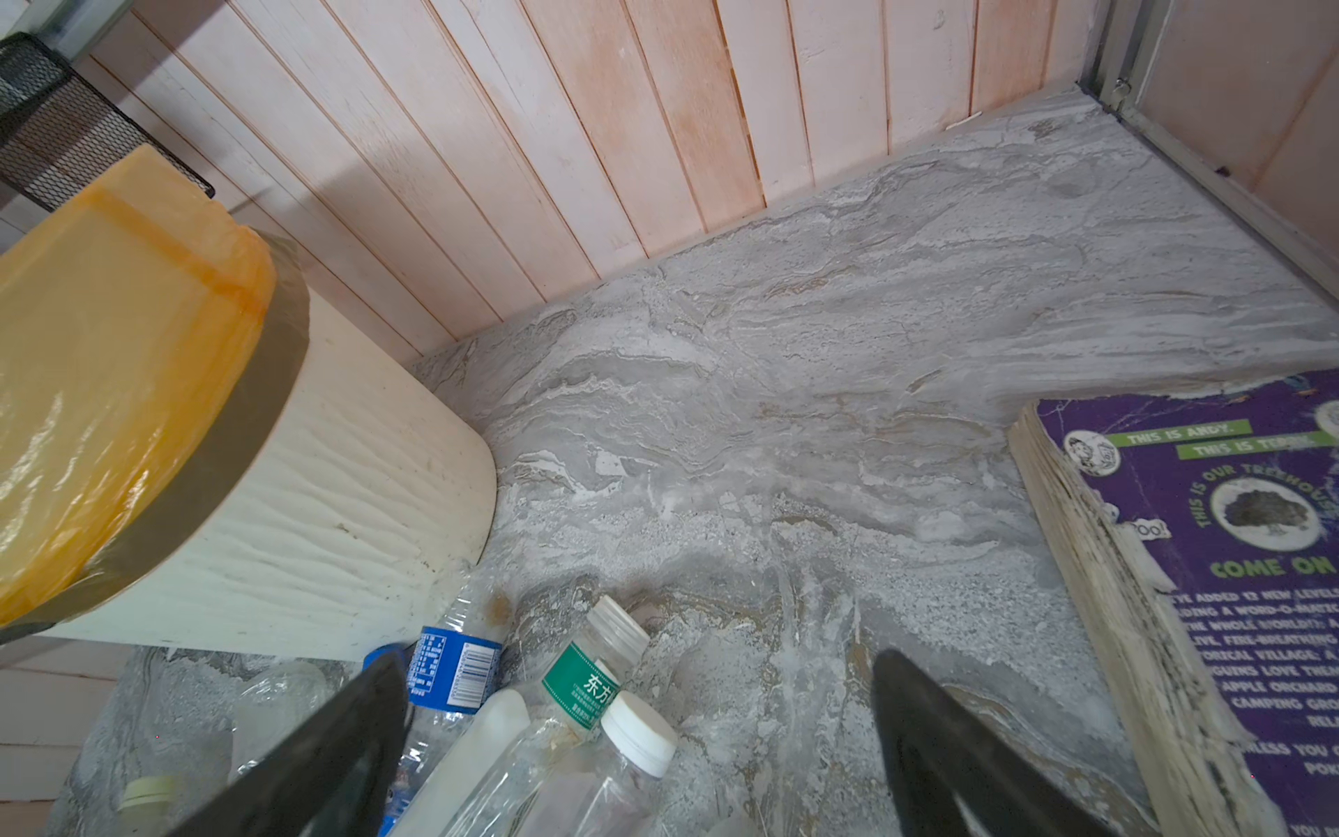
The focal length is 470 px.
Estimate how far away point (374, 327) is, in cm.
62.7
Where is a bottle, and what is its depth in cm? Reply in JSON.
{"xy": [569, 699], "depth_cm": 26.7}
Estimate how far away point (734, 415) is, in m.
0.362
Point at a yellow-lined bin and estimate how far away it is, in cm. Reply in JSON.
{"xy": [248, 492], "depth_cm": 25.5}
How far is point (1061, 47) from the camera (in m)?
0.386
